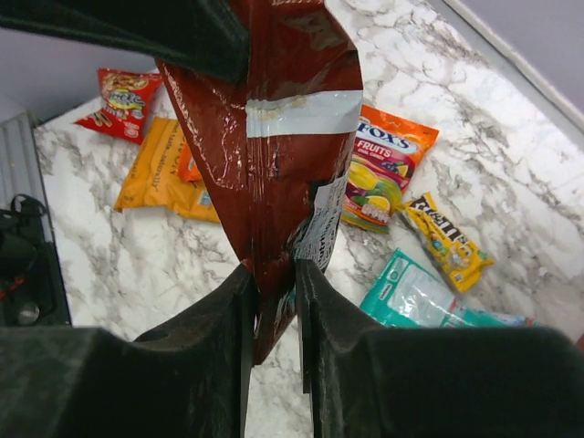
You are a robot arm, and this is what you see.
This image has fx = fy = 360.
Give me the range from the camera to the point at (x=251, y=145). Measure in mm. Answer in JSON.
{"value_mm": 112}
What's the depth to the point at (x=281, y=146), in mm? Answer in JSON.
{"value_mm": 116}
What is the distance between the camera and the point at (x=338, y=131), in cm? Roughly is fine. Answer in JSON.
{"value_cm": 12}
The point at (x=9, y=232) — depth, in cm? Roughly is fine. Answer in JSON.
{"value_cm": 49}
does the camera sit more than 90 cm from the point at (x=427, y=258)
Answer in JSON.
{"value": false}
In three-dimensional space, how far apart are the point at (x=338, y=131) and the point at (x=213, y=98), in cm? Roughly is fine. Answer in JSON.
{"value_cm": 4}
